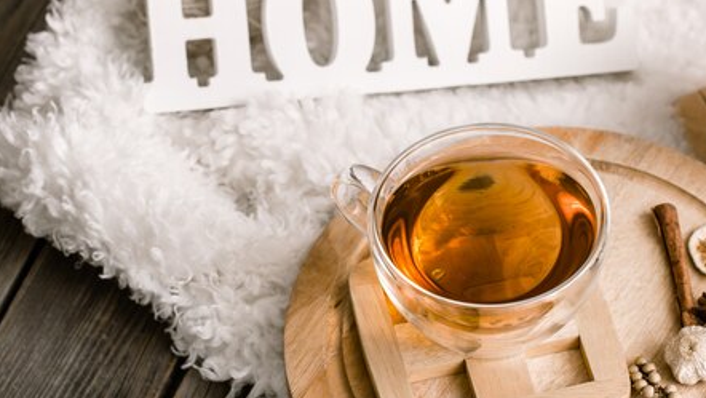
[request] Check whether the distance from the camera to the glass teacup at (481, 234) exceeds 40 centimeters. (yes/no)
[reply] yes
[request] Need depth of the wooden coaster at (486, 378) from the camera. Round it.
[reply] around 72 centimeters
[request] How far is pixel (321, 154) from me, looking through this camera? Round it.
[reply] around 81 centimeters
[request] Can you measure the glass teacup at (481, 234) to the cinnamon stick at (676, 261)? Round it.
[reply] around 9 centimeters
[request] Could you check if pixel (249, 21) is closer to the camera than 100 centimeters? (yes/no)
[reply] yes
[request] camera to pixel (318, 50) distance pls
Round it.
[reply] around 87 centimeters
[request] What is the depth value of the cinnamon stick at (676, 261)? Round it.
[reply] around 75 centimeters
